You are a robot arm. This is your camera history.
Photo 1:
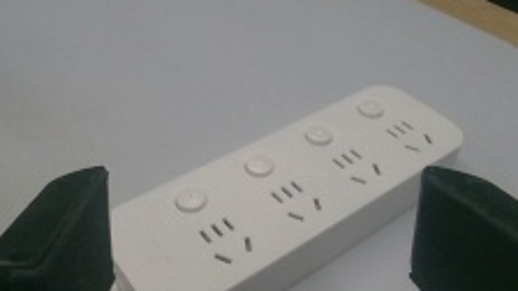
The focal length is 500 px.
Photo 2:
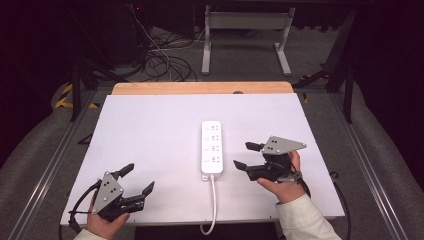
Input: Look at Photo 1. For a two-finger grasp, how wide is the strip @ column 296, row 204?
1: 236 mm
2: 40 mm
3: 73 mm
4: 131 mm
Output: 3
